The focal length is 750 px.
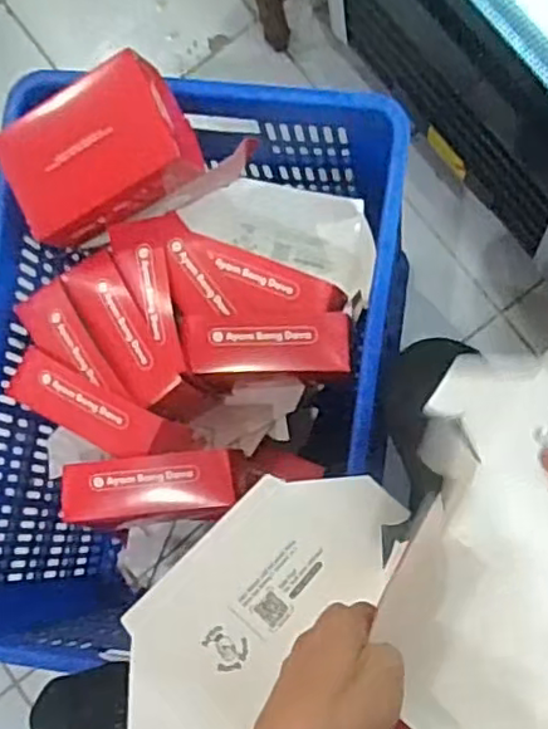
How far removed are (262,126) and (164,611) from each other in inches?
21.95

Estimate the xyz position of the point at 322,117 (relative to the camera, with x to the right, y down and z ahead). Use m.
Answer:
(0.054, -0.255, 0.841)

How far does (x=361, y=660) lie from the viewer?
0.362 metres

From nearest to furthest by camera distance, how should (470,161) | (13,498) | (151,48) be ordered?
1. (13,498)
2. (470,161)
3. (151,48)

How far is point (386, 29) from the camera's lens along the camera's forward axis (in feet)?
3.440

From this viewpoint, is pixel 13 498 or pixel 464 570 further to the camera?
pixel 13 498

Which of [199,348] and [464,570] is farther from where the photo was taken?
[199,348]

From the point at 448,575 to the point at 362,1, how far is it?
848 mm

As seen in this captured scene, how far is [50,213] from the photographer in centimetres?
80.0

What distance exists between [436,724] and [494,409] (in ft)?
0.754

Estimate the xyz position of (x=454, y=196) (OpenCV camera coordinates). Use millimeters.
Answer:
(269, -242, 1138)

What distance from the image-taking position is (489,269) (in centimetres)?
112.0

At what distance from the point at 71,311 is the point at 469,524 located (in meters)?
0.505

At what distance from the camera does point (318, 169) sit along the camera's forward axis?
909mm

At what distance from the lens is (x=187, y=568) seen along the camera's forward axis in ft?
1.782

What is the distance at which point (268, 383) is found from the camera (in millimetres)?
873

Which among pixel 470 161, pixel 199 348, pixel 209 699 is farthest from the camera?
pixel 470 161

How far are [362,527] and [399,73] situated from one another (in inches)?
27.77

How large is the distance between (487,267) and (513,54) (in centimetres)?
36.9

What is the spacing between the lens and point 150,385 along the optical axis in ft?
2.584

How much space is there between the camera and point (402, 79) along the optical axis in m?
1.072

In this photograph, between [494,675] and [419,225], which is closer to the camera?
[494,675]

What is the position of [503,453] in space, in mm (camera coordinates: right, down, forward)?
(161, 62, 510)
